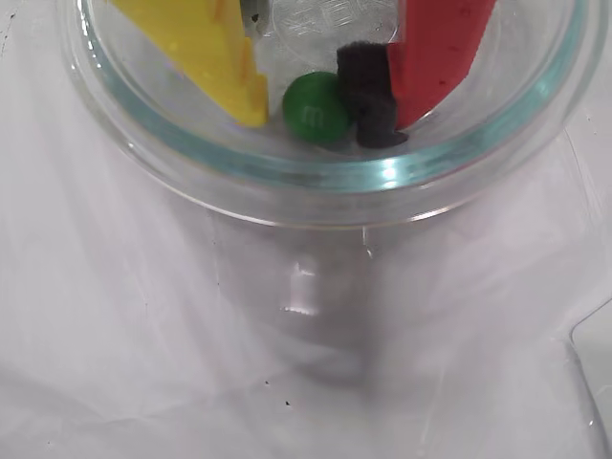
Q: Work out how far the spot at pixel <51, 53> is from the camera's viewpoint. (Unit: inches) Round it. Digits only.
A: 6
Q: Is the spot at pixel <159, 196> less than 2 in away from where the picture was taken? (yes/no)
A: No.
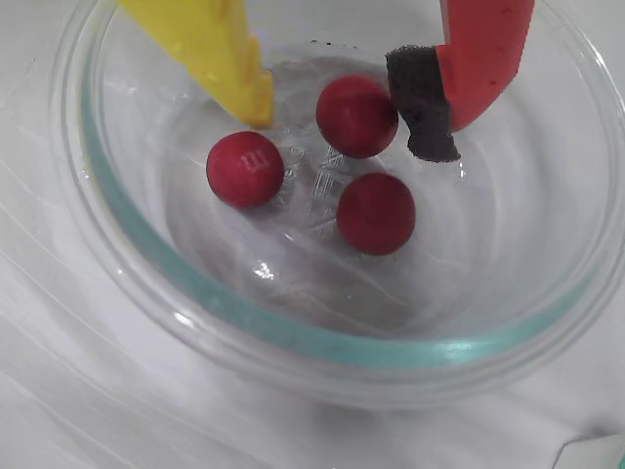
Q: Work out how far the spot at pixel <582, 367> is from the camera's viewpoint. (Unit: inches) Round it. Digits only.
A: 5
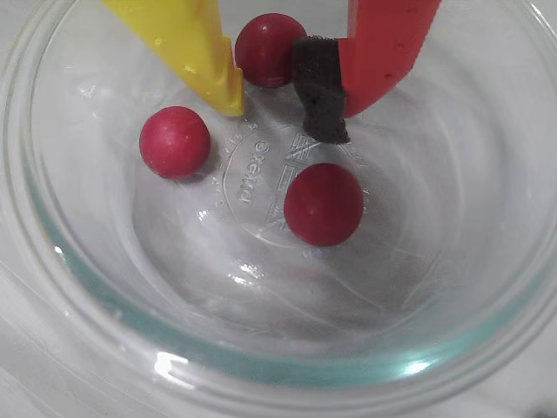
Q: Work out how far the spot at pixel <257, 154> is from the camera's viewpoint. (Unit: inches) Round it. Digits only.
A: 4
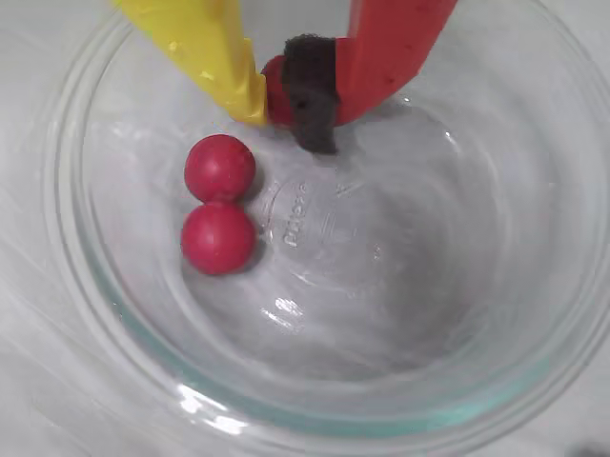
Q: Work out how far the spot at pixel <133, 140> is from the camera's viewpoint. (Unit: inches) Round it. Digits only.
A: 5
